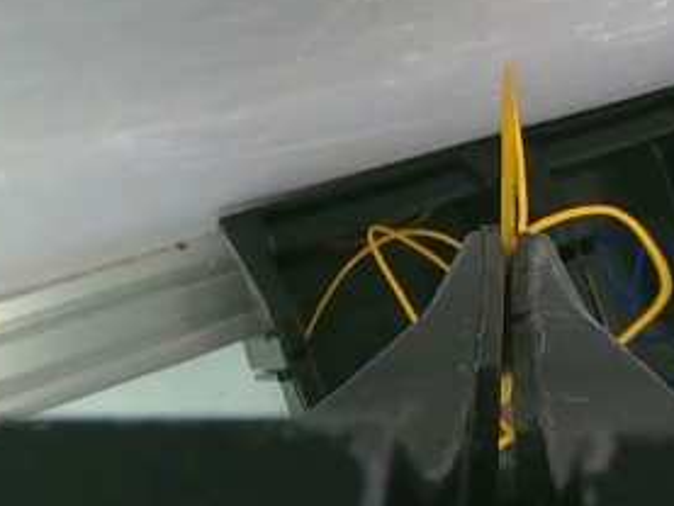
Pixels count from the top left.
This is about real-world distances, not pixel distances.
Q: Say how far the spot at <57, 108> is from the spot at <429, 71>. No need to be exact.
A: 95 mm
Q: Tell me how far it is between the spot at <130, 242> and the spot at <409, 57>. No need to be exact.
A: 187 mm
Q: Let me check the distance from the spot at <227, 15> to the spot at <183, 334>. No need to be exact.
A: 271 mm
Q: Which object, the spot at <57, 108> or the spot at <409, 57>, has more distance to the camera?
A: The spot at <409, 57>
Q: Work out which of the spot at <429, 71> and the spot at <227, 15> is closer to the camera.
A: The spot at <227, 15>
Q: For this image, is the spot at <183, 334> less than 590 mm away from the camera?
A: Yes
